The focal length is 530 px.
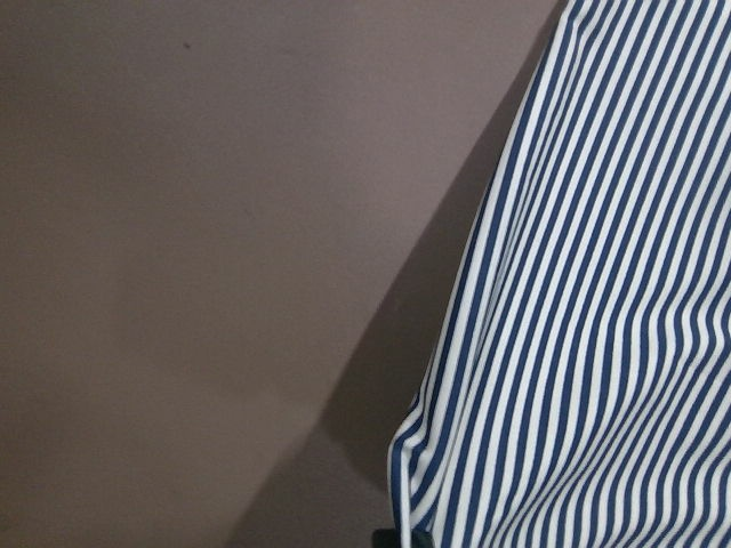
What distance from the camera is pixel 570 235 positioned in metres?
0.206

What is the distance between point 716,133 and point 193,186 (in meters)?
0.211

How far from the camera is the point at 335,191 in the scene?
21.2cm

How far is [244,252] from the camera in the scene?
21.0 cm

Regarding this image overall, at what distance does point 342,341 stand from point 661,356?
0.405 feet

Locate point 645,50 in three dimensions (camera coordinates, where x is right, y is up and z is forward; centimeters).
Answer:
(11.3, 9.1, 21.3)

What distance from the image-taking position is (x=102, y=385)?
20.6 centimetres

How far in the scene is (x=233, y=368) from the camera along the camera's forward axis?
20.8cm

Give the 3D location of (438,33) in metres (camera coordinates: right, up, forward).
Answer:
(0.029, 0.099, 0.216)

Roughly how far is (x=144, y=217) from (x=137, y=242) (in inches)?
0.40

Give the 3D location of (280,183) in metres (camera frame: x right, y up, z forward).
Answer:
(-0.034, 0.037, 0.211)

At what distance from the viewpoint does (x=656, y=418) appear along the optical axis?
20.5cm

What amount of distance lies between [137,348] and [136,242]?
4.2 centimetres

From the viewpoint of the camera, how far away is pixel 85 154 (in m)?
0.209

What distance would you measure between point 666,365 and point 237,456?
0.170 m

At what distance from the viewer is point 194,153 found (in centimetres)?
21.1

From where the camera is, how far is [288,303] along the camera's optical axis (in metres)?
0.210

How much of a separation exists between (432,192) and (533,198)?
3.9 cm
